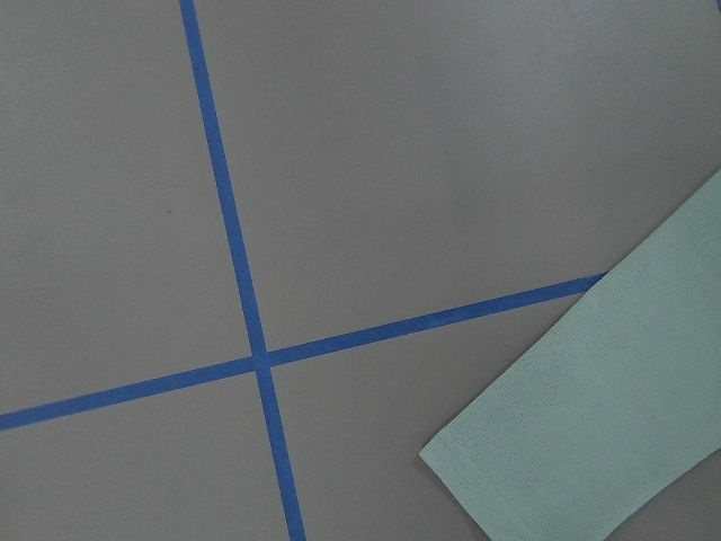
range pixel column 451, row 69 to pixel column 703, row 264 (centimeters): 22.8
est. distance pixel column 255, row 431 to pixel column 642, row 477 (centimeters): 25.9
pixel column 642, row 477 depth from viewpoint (centimeters): 34.9
pixel column 703, row 264 z-depth (centimeters): 37.1
pixel column 568, row 260 z distance from camera (centimeters): 36.7
pixel column 255, row 431 depth from viewpoint (centimeters): 33.9
pixel column 54, row 177 distance from viewpoint (centimeters): 35.3
